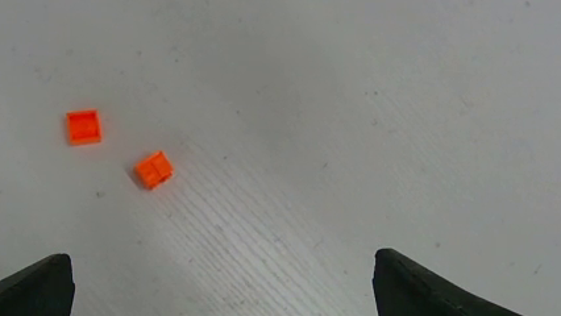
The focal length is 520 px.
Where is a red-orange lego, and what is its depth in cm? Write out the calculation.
Position in the image: (84, 125)
Edge pixels: (82, 110), (85, 143)
Apparent span = sqrt((85 - 82)^2 + (143 - 110)^2) = 33 px
Physical span: about 1.8 cm
Distance from the camera = focal length * physical span / apparent span = 520 * 1.8 / 33 = 28.4 cm
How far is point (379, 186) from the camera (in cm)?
31.7
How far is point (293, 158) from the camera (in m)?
0.30
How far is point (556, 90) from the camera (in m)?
0.36
